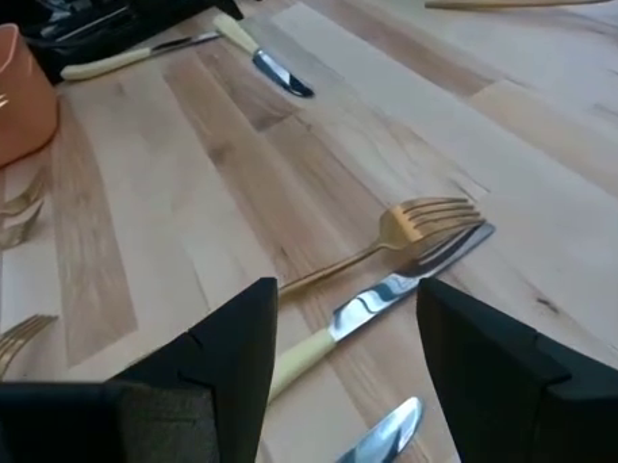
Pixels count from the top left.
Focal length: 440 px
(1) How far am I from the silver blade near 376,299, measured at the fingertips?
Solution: About 12.2 cm.
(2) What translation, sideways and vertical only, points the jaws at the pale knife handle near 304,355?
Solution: Left: 1.4 cm / down: 8.4 cm.
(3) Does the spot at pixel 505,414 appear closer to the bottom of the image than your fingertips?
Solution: Yes.
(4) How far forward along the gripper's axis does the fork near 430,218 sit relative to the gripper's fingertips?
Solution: About 12.7 cm.
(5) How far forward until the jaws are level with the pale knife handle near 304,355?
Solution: About 8.6 cm.
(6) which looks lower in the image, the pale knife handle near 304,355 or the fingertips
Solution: The pale knife handle near 304,355.
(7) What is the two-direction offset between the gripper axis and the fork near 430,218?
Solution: Right: 5.3 cm / down: 2.6 cm.
